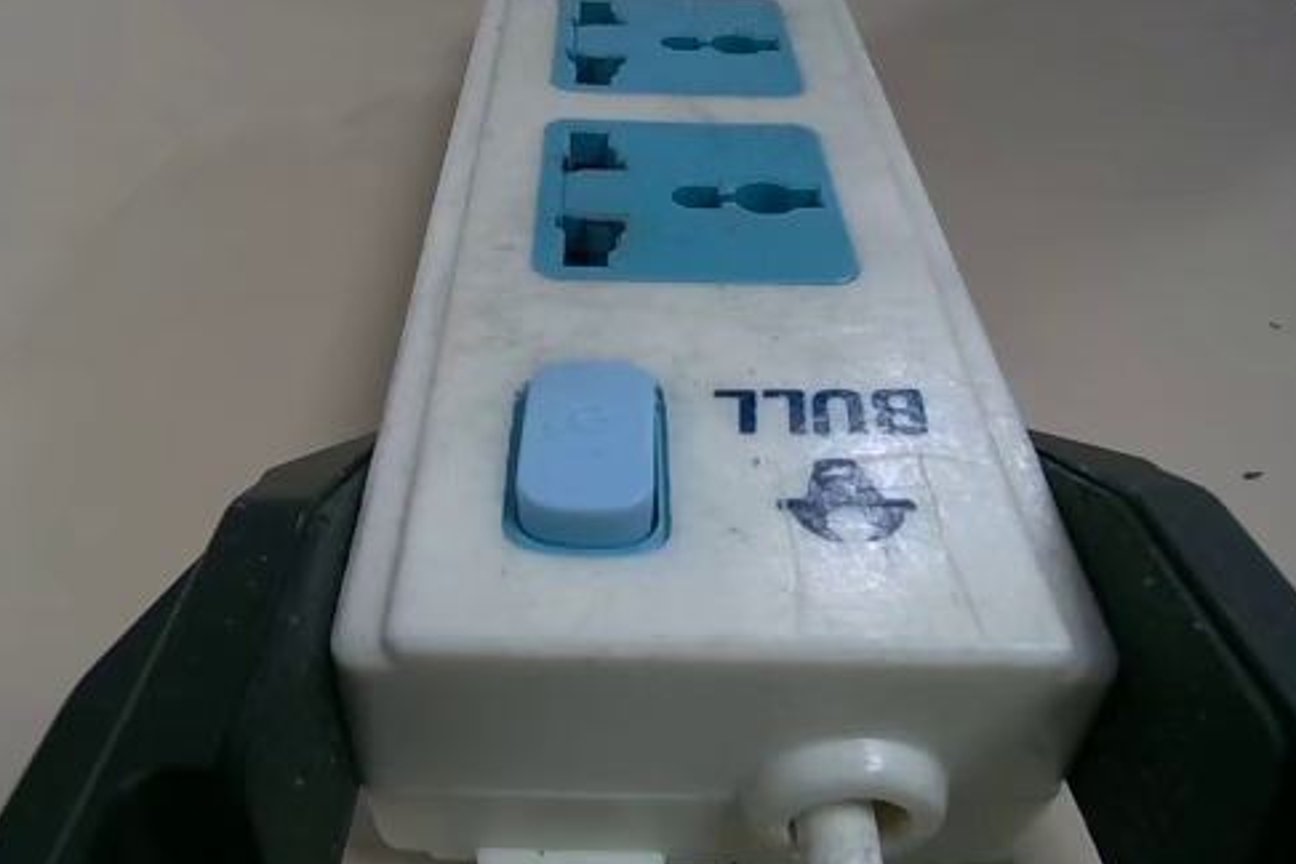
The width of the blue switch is 0.011 meters.
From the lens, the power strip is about 0.078 meters away.
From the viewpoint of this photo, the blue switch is 0.083 meters away.
